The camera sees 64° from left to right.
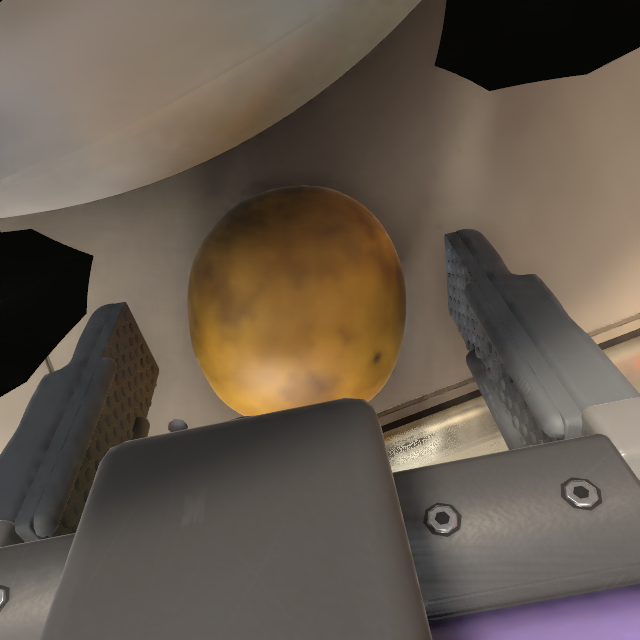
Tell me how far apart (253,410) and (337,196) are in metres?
0.066

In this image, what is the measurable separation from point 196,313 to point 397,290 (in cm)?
5.7

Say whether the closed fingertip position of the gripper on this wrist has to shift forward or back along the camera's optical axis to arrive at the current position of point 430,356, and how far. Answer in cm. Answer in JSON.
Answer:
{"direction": "forward", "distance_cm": 2.8}

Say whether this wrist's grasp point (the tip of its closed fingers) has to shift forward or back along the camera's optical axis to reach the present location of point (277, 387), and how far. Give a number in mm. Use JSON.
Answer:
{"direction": "back", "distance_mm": 19}

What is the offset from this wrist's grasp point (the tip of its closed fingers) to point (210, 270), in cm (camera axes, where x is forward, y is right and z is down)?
(-1.9, -2.1, -0.9)

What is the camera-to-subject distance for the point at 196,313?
0.470 feet

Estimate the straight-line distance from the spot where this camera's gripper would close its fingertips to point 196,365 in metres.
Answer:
0.054

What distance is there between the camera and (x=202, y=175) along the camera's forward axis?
19.0 centimetres

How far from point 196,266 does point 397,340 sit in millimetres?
61

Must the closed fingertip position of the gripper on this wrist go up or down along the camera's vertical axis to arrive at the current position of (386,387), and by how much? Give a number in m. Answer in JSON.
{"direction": "down", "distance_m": 0.029}

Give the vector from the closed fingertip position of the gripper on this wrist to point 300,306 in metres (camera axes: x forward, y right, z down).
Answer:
(-0.024, 0.003, 0.001)

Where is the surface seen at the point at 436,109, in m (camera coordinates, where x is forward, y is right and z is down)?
(0.186, 0.042, -0.076)

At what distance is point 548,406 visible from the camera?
0.091 m

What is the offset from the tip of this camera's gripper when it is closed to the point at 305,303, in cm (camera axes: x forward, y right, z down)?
(-2.4, 0.5, 0.0)

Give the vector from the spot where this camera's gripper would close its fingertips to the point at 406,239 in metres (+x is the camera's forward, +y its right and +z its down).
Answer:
(0.028, 0.040, -0.025)

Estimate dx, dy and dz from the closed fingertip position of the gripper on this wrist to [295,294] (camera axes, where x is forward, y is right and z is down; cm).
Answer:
(-2.5, 0.2, -0.2)

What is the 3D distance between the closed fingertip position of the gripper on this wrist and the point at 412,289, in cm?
5.1

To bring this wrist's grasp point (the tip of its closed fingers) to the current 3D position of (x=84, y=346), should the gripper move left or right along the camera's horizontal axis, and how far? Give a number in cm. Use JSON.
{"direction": "left", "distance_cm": 5.4}

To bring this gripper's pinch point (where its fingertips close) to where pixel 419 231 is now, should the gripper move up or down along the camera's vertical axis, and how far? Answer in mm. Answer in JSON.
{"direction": "up", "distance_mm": 28}

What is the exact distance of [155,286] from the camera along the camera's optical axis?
0.626ft
